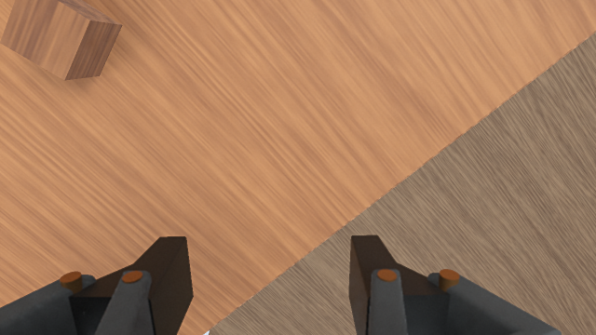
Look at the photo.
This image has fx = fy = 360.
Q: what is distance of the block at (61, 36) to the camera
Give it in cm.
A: 17.8 cm
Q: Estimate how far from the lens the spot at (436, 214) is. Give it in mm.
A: 1142 mm
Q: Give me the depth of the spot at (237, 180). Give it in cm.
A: 23.8 cm
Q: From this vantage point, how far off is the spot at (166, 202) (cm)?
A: 24.3 cm
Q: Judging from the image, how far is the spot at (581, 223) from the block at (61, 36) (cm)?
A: 143.5 cm
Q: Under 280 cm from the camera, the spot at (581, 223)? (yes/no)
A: Yes
